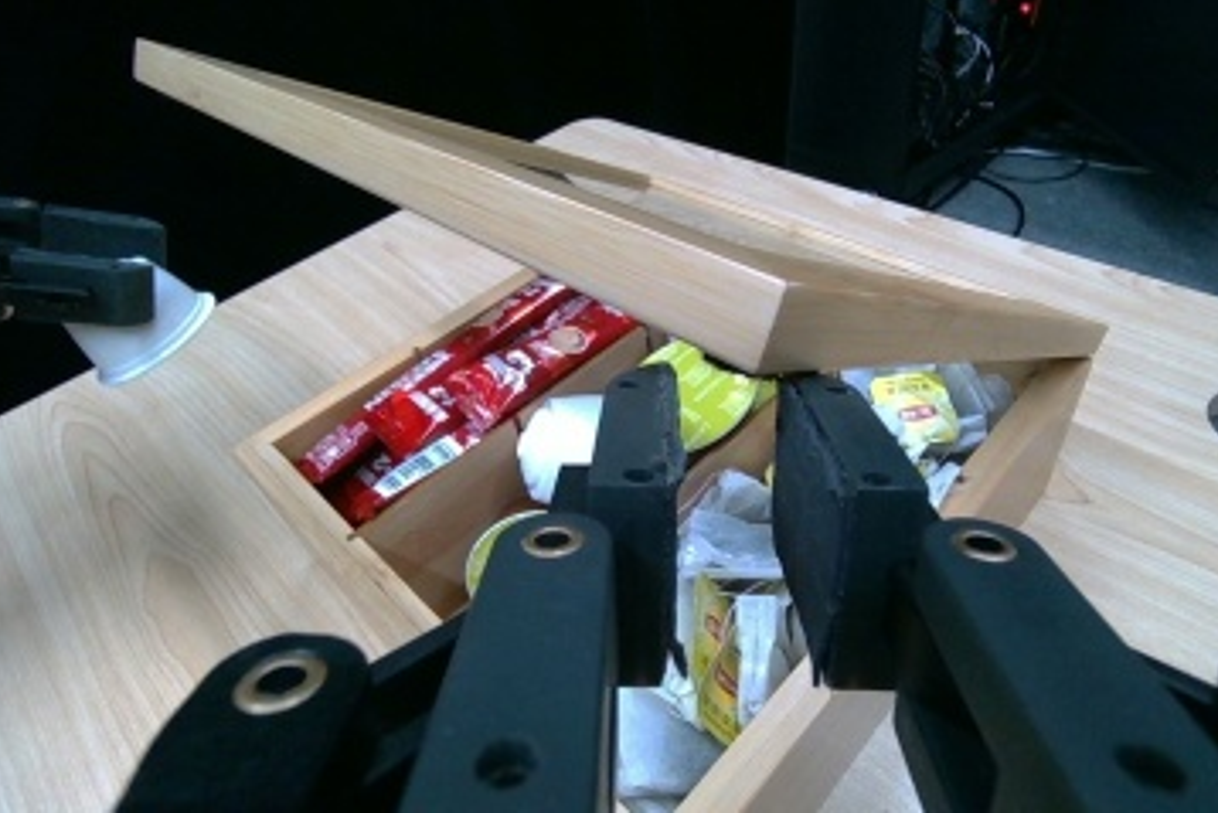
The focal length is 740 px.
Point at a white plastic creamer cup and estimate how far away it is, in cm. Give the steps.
Position in the image: (127, 348)
Edges: (90, 358), (192, 291)
Apparent size = sqrt((192 - 90)^2 + (358 - 291)^2) = 122 px
Real size ≈ 4.4 cm
Depth = focal length * real size / apparent size = 740 * 4.4 / 122 = 26.7 cm
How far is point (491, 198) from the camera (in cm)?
13.2
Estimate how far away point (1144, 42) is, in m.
1.420
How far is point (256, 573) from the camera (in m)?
0.328
